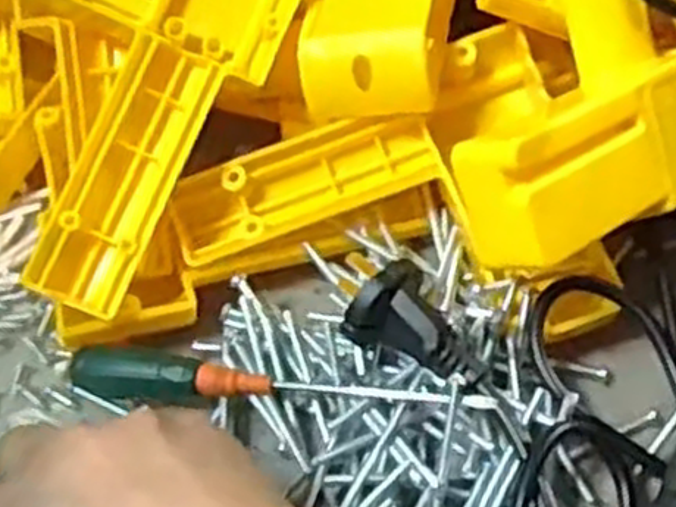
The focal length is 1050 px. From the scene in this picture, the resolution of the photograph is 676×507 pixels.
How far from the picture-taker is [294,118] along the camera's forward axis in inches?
16.36

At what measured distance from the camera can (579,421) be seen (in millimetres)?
336

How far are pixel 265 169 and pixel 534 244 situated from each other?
0.117 m

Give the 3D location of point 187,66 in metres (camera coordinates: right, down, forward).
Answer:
(-0.054, -0.067, 0.385)

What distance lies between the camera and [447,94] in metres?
0.395

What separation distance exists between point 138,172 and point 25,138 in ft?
0.260

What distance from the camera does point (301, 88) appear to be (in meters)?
0.385

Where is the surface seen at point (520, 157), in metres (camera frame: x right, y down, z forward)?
(0.054, -0.028, 0.312)

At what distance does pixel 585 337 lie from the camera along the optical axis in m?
0.376

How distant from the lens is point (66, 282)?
36.8cm

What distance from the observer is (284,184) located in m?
0.395

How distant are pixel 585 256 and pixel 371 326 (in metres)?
0.086

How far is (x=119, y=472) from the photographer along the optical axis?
0.845 feet

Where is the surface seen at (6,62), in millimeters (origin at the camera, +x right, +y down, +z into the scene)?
(-136, -78, 441)

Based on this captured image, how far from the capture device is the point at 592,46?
360mm
